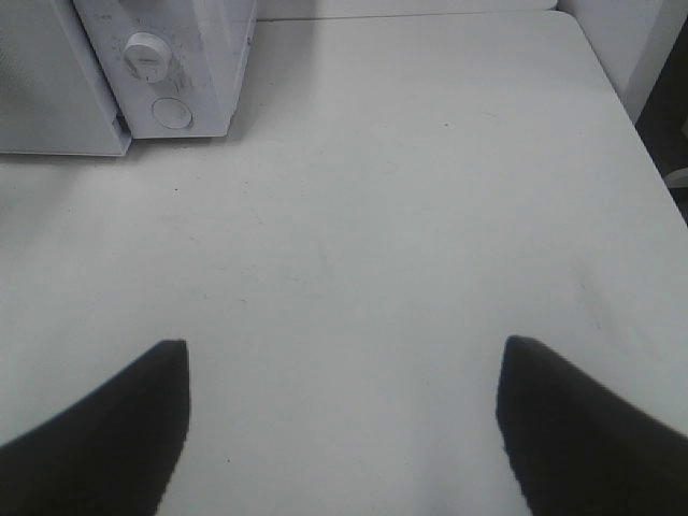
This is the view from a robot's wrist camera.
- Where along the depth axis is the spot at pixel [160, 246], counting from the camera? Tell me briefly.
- The spot at pixel [160, 246] has a depth from the camera of 463 millimeters.
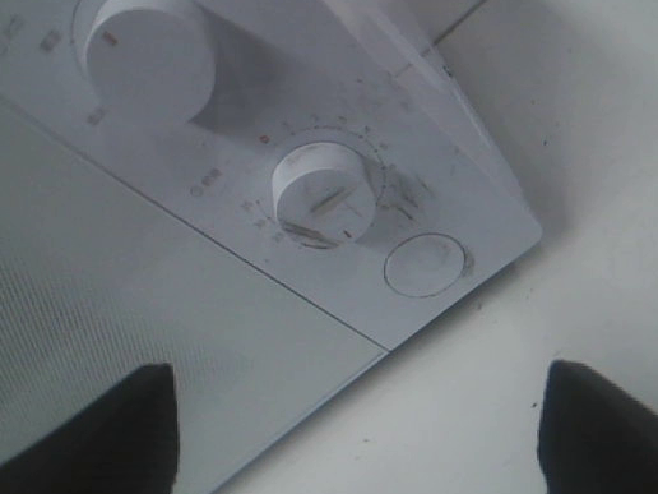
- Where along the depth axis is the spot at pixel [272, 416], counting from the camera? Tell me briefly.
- The spot at pixel [272, 416] has a depth from the camera of 322 millimeters.
